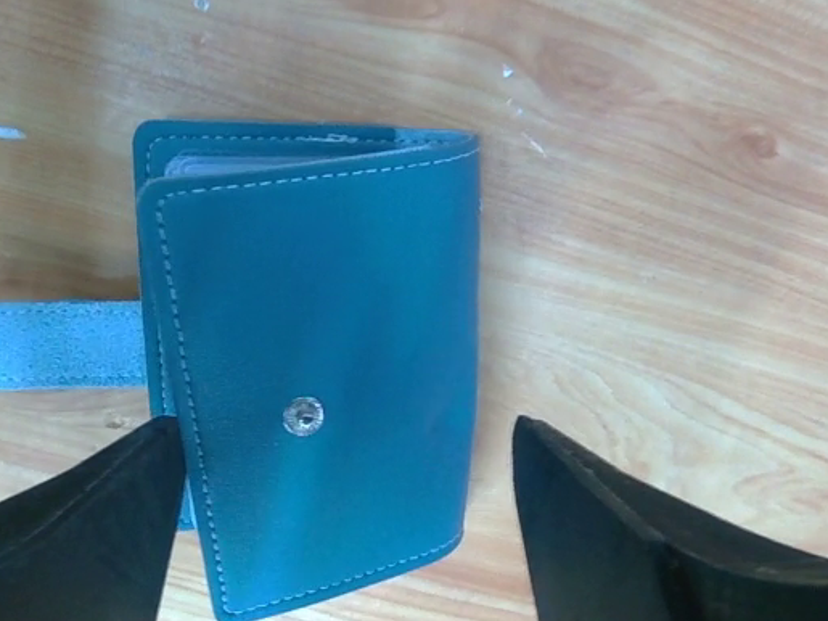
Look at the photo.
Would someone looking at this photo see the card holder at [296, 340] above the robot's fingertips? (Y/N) Y
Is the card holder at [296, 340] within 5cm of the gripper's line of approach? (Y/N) Y
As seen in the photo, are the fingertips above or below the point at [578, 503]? above
